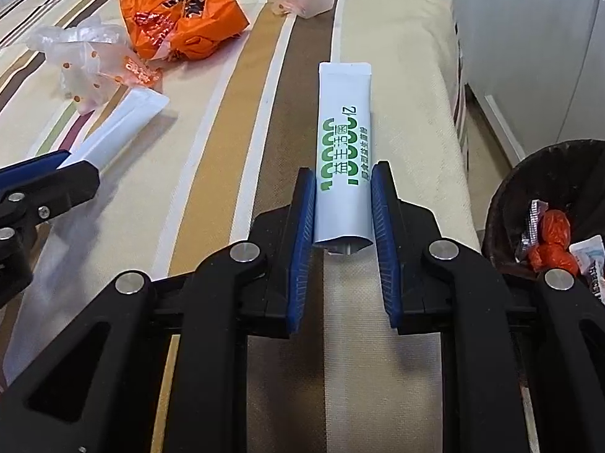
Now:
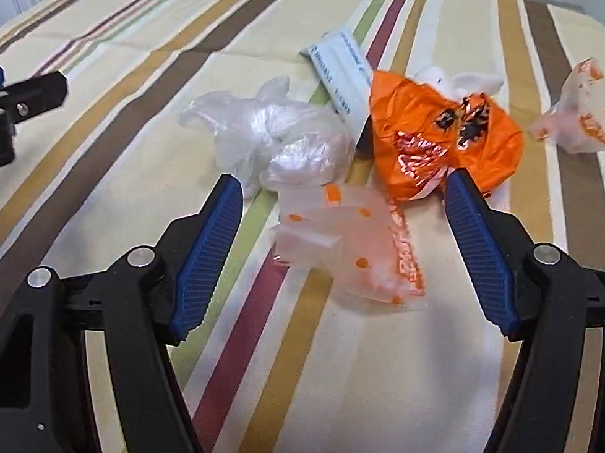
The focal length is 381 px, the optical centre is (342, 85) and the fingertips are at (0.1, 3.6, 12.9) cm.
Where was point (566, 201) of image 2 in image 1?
[291, 45]
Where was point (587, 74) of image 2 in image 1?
out of view
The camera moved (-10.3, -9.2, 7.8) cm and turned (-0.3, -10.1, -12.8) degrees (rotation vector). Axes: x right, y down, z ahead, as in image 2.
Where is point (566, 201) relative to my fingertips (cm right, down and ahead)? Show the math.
Same point in image 1: (291, 45)
Lens distortion: too large to triangulate
Depth ≈ 17.0 cm
Right of the camera ≈ 11.9 cm
Down from the camera ≈ 6.2 cm
From the fingertips = (right, down, depth) − fingertips = (11.9, 6.2, 17.0) − (0.1, 3.6, 12.9) = (11.8, 2.6, 4.1) cm
Would closing now pinch that exact spot? no
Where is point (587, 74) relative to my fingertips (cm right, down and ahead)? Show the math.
Same point in image 1: out of view, so can't triangulate
Depth ≈ 17.7 cm
Right of the camera ≈ 13.4 cm
Down from the camera ≈ -0.6 cm
From the fingertips = (right, down, depth) − fingertips = (13.4, -0.6, 17.7) − (0.1, 3.6, 12.9) = (13.3, -4.2, 4.8) cm
Would closing now pinch that exact spot? no
